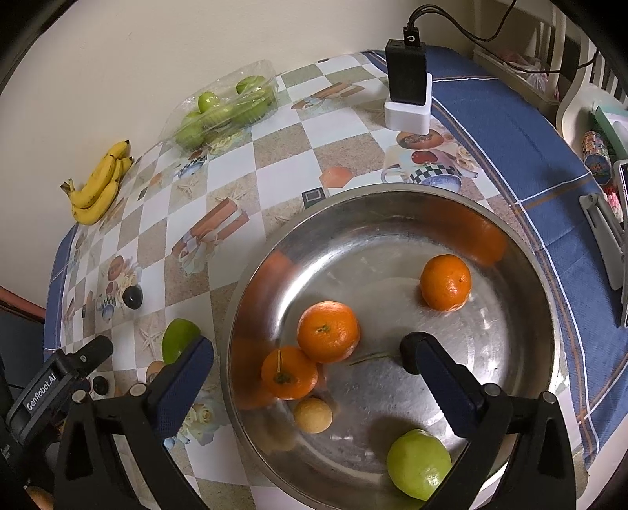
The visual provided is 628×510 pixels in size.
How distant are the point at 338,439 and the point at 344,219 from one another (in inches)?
6.31

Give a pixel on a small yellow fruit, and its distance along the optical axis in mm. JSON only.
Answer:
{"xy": [313, 414], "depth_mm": 133}

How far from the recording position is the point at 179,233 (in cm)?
24.8

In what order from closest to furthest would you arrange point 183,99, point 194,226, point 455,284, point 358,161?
point 455,284, point 358,161, point 194,226, point 183,99

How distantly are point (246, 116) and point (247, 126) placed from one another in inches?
0.78

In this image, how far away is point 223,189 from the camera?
0.250m

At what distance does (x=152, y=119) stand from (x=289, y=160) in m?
0.369

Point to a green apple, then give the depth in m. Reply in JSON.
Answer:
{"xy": [418, 463], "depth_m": 0.094}

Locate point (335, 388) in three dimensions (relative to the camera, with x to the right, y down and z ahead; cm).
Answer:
(1.6, 8.3, 15.4)

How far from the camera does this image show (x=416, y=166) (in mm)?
194

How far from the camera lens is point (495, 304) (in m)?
0.137

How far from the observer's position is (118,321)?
0.241 m

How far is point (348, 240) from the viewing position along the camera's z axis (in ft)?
0.589

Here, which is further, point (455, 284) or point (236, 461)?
point (236, 461)

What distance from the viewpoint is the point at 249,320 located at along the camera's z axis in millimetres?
164

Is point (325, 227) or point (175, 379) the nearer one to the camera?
point (175, 379)

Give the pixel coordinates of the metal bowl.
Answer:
[522, 251]

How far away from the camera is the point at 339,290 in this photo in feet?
0.577

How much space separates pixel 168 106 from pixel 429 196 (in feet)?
1.596

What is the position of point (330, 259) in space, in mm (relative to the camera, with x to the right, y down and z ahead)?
(13, -8, 182)
